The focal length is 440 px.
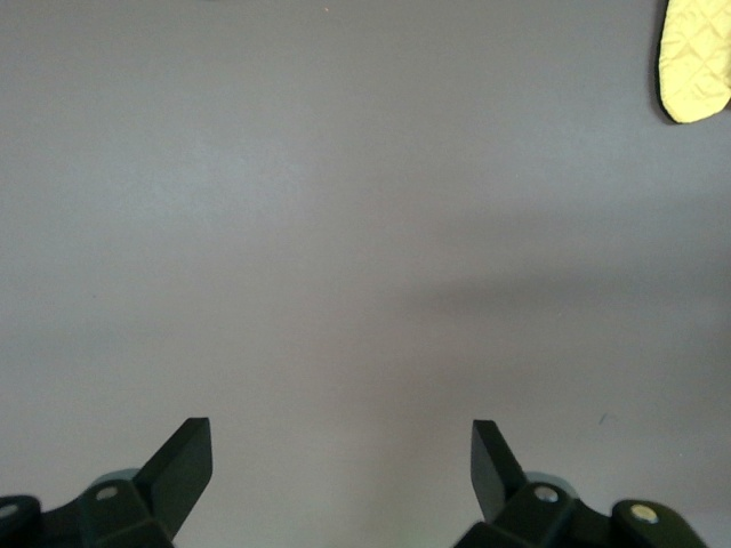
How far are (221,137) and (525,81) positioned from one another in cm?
40.0

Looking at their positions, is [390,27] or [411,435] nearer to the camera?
[390,27]

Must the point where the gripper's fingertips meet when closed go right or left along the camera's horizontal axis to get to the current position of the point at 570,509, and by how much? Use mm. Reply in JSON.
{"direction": "right", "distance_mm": 56}

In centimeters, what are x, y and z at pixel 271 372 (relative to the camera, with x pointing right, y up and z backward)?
(-13.9, -13.4, -63.0)

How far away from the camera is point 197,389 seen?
2.075 feet

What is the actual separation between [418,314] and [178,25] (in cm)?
48.2

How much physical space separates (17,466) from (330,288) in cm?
53.6

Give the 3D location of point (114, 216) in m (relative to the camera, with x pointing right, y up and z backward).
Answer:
(-0.339, 0.084, -0.586)

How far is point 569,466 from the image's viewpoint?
26.25 inches

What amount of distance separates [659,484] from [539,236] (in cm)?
43.7

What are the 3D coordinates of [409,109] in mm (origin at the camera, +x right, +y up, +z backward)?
(52, 219, -569)

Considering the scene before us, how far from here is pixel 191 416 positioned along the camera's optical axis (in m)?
0.640

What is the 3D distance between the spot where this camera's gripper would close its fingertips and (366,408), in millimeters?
494

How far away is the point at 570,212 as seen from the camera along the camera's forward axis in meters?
0.597

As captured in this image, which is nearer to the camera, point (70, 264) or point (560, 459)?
point (70, 264)

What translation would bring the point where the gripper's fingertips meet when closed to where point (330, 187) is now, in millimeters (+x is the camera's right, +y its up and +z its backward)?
(-40, 183, -421)

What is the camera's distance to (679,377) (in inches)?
25.34

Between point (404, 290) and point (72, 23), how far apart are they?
1.760 feet

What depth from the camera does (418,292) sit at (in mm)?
613

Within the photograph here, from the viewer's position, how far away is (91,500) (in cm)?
10.7

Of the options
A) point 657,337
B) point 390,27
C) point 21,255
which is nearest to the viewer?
point 390,27

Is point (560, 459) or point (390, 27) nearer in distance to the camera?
point (390, 27)

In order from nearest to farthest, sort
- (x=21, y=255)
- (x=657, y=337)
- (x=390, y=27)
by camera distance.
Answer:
(x=390, y=27)
(x=21, y=255)
(x=657, y=337)

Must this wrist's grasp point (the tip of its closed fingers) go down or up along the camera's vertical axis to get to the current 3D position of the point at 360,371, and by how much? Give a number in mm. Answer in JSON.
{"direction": "down", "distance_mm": 70}

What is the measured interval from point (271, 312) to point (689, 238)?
1.928ft

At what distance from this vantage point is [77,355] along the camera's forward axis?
620 millimetres

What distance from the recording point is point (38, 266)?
596mm
